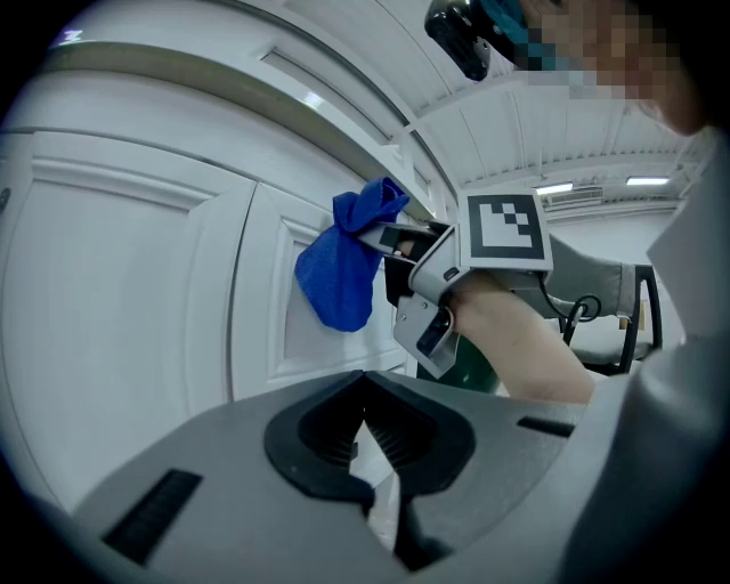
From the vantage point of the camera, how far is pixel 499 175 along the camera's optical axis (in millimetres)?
2117

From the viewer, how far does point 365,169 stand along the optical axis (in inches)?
9.37

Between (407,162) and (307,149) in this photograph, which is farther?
(407,162)

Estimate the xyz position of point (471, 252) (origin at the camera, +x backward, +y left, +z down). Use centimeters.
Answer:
(-10.2, -7.3, -2.4)

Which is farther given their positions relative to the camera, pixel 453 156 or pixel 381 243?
pixel 453 156

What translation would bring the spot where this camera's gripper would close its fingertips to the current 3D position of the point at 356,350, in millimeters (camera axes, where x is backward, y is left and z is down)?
(-119, 15, 33)

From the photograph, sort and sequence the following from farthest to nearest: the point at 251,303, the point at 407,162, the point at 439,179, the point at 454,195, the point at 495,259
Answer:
the point at 454,195, the point at 439,179, the point at 407,162, the point at 251,303, the point at 495,259

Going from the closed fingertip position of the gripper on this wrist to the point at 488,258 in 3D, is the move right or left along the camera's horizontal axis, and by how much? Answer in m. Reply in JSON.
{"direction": "right", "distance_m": 0.075}

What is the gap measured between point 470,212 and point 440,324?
93mm

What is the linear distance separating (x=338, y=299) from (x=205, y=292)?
0.395ft

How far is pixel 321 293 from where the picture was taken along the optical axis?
0.558 feet

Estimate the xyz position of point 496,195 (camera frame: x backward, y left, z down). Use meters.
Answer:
(-0.097, -0.098, -0.068)

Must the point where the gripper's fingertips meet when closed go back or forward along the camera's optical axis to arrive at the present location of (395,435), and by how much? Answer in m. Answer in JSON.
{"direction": "back", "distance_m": 0.037}

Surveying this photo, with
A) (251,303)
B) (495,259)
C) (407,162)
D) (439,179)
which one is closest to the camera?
(495,259)

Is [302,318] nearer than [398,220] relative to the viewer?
Yes

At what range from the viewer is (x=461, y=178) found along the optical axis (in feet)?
7.957

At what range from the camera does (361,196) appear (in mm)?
171

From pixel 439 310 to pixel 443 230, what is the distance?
0.065 meters

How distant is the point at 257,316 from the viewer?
13.9 cm

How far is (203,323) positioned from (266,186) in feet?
0.456

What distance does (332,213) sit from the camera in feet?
0.670

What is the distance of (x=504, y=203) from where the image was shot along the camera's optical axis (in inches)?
3.69

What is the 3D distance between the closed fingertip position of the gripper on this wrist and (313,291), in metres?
0.096

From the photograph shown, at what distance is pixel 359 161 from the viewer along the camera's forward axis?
8.76 inches

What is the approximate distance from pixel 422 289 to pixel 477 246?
0.050 m

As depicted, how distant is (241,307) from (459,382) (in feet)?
2.821

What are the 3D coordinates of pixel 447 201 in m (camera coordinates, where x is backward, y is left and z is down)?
(-2.756, -1.567, -1.593)
